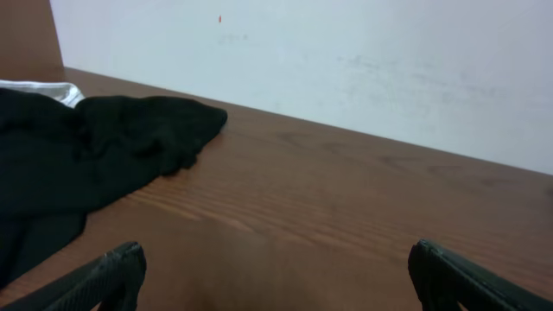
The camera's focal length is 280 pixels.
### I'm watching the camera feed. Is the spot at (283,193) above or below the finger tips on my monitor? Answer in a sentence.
In the picture, the spot at (283,193) is above the finger tips.

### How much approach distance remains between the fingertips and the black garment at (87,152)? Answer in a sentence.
The black garment at (87,152) lies ahead of the gripper tips, along the gripper axis, by 23.4 centimetres.

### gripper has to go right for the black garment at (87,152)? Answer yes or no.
No

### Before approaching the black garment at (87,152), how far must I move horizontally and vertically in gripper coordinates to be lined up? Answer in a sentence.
To line the gripper up with the black garment at (87,152) in its own frame, it should move 23.2 centimetres left and 7.2 centimetres down.

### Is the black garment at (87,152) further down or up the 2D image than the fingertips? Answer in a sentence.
The black garment at (87,152) is further up in the 2D image.

